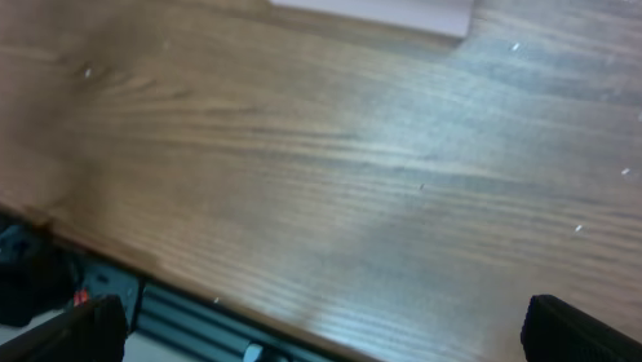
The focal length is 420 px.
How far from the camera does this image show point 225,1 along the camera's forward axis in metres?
0.42

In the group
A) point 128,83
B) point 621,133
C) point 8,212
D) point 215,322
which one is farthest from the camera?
point 8,212

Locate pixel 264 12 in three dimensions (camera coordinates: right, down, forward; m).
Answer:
(-0.056, -0.167, 0.408)

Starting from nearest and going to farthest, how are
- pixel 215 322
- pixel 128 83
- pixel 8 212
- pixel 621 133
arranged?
pixel 621 133 → pixel 215 322 → pixel 128 83 → pixel 8 212

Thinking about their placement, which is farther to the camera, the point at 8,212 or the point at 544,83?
the point at 8,212

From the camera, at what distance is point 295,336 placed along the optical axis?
0.42 meters

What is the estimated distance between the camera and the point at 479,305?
14.54 inches

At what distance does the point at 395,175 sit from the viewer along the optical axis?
38.3 centimetres

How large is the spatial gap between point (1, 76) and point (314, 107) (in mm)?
403

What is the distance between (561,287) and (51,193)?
543mm

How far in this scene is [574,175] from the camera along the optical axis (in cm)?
34.4

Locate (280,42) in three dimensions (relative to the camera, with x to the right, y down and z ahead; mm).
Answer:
(-39, -136, 405)

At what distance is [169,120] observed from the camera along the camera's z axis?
1.450 ft

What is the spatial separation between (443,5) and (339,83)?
12.9 cm

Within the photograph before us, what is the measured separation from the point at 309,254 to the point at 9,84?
0.42 meters

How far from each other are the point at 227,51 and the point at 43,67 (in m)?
0.24

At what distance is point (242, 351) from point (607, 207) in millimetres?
349

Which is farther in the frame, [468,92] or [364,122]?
[364,122]

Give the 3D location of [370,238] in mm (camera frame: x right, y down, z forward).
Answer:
(46, 53, 392)

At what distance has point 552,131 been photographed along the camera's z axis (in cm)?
34.6

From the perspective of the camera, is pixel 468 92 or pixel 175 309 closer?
pixel 468 92

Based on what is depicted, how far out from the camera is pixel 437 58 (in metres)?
0.37

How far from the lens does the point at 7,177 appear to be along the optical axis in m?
0.51
